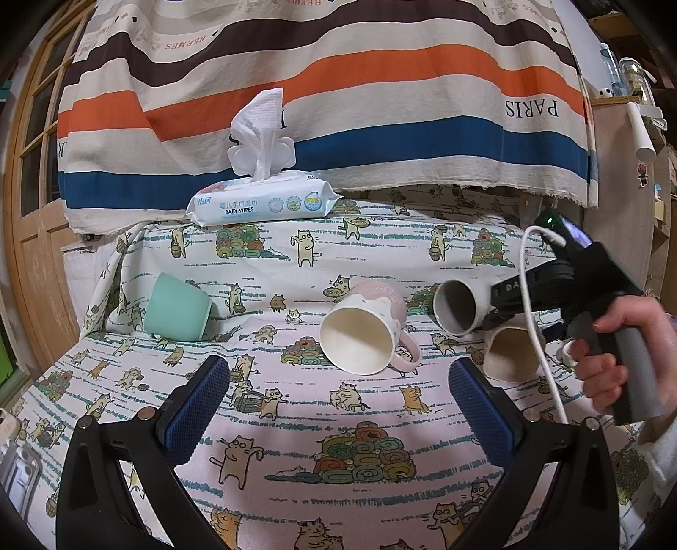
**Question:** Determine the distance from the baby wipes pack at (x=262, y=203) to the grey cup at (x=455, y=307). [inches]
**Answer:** Estimated: 12.7 inches.

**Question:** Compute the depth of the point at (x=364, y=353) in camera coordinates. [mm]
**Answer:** That's 281 millimetres.

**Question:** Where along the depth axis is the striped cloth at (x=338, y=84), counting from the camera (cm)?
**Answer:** Estimated at 32.8 centimetres.

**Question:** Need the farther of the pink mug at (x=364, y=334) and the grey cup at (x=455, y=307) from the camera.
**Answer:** the grey cup

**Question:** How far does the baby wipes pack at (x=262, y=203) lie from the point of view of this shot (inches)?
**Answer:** 12.8 inches from the camera.

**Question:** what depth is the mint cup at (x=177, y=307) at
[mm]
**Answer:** Around 302 millimetres.

